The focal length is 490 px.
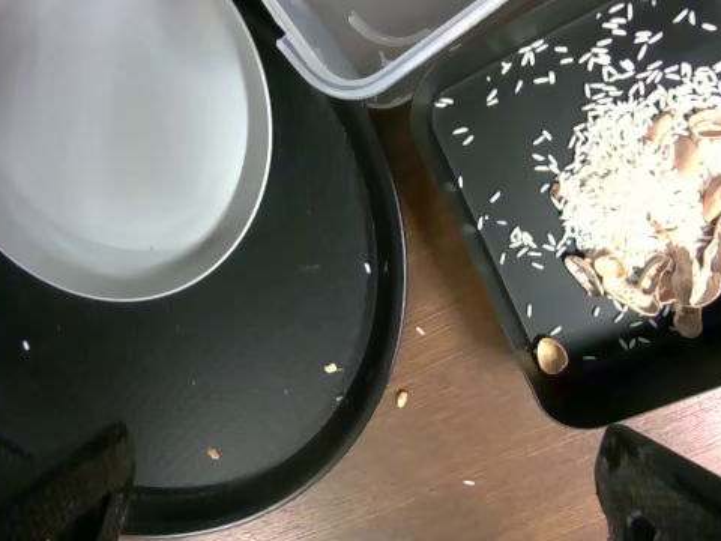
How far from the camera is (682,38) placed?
21.9 centimetres

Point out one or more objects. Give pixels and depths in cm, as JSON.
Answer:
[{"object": "round tray", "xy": [262, 374], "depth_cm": 29.6}, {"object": "flat black tray", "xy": [488, 196], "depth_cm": 25.0}]

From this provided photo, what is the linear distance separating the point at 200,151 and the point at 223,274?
0.228 feet

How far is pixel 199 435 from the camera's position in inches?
12.37

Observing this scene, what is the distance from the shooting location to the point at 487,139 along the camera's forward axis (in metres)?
0.242

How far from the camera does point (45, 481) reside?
2.76 inches

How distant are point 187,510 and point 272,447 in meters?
0.082

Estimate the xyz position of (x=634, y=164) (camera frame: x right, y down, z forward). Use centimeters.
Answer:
(13.3, -5.1, 23.5)

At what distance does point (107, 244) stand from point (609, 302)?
282 millimetres

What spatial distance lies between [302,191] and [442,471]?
0.621 ft

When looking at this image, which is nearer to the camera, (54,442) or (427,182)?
(427,182)

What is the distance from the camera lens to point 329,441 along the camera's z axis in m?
0.295

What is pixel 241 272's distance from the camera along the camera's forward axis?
280 millimetres

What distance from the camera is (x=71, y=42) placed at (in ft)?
0.823

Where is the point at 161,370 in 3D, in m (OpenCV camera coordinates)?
(-0.124, 0.062, 0.305)

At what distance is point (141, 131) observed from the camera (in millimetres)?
262

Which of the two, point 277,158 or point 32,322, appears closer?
point 277,158

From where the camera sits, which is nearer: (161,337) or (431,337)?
(431,337)
